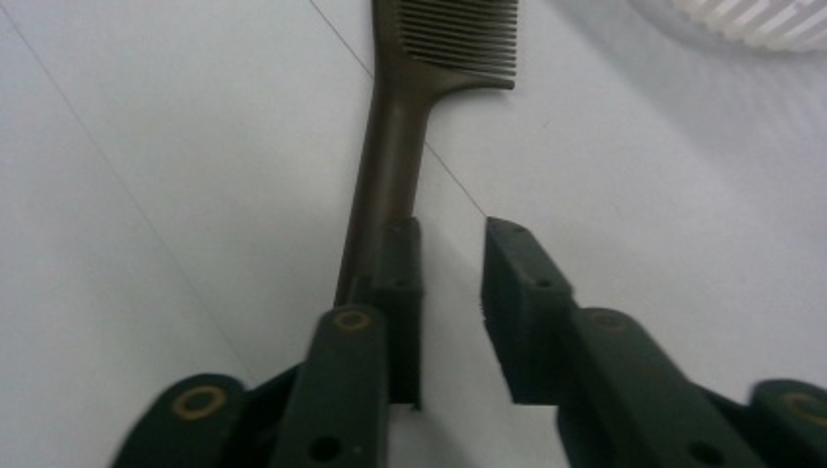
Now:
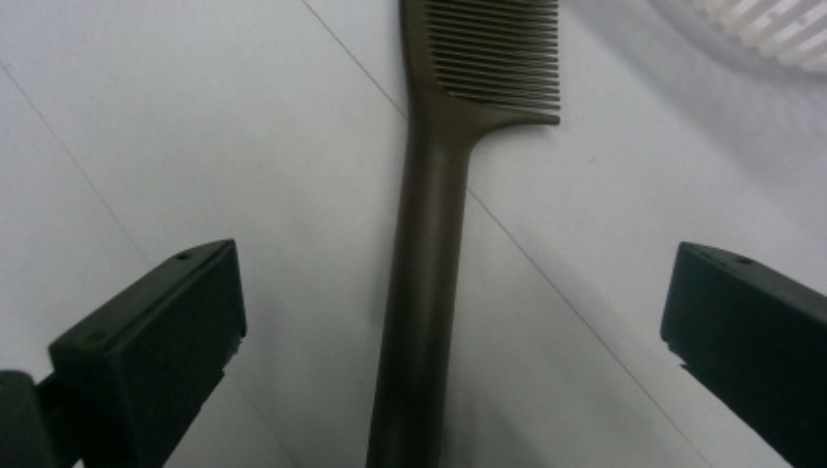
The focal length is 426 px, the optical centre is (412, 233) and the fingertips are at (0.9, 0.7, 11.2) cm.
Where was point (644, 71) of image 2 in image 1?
[600, 44]
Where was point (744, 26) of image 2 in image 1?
[707, 12]
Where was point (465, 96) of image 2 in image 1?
[427, 60]
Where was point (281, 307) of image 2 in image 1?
[255, 248]
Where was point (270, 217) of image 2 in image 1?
[247, 167]
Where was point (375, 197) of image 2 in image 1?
[343, 151]
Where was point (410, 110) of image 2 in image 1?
[376, 71]
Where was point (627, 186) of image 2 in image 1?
[576, 149]
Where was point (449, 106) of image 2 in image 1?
[411, 68]
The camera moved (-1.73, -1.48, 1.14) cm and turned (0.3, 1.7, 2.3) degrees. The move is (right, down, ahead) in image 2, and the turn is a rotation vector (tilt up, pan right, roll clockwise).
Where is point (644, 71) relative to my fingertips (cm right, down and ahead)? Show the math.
Same point in image 1: (600, 44)
Lens distortion: small
With the camera's turn undone = (600, 44) rotated by (-0.3, -1.7, -2.3) degrees = (577, 42)
Parallax in x = 577 - 644 = -67 px
Pixels from centre = 577 - 412 = 165 px
Depth = (focal length × move right - pixels from centre × move ahead) / parallax = (426 × (-1.73) - 165 × 1.14) / (-67) = (-736.98 - 188.1) / (-67) = -925.08 / (-67) = 13.8 cm
Right of the camera = (x - centre x) × depth / focal length = (644 - 412) × 13.8 / 426 = 7.5 cm
Down from the camera = (y - centre y) × depth / focal length = (71 - 233) × 13.8 / 426 = -5.2 cm
From the fingertips = (right, down, depth) - fingertips = (7.5, -5.2, 13.8) - (0.9, 0.7, 11.2) = (6.6, -5.9, 2.6) cm
Would the fingertips close on that exact spot? no
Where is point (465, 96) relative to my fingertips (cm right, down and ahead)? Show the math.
Same point in image 1: (427, 60)
Lens distortion: small
With the camera's turn undone = (427, 60) rotated by (-0.3, -1.7, -2.3) degrees = (407, 62)
Parallax in x = 407 - 465 = -58 px
Pixels from centre = 407 - 412 = -5 px
Depth = (focal length × move right - pixels from centre × move ahead) / parallax = (426 × (-1.73) - (-5) × 1.14) / (-58) = (-736.98 - (-5.7)) / (-58) = -731.28 / (-58) = 12.6 cm
Right of the camera = (x - centre x) × depth / focal length = (465 - 412) × 12.6 / 426 = 1.6 cm
Down from the camera = (y - centre y) × depth / focal length = (96 - 233) × 12.6 / 426 = -4.1 cm
From the fingertips = (right, down, depth) - fingertips = (1.6, -4.1, 12.6) - (0.9, 0.7, 11.2) = (0.7, -4.8, 1.4) cm
Would the fingertips close on that exact spot? no
